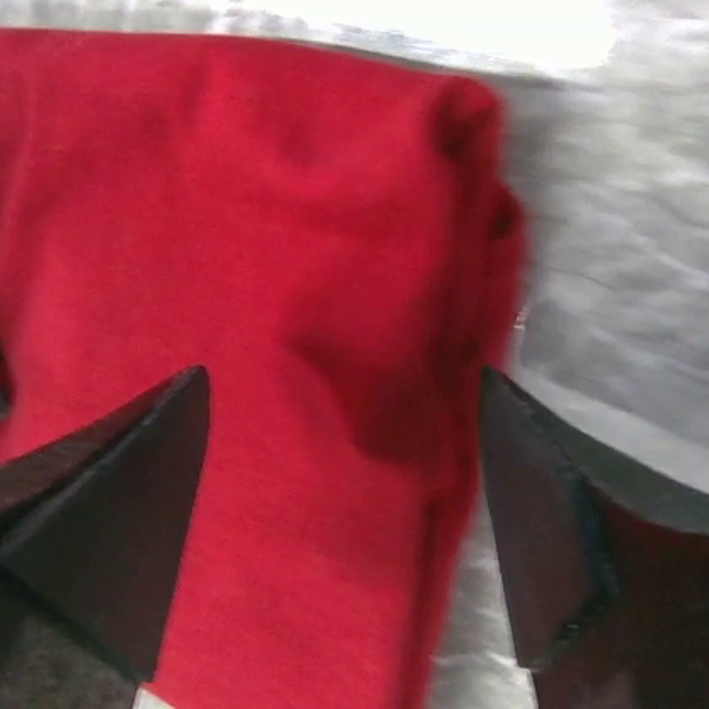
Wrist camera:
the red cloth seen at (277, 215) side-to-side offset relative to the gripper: left 16 millimeters
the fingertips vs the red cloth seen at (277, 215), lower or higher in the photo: lower
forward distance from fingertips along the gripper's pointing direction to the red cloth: 37 millimeters
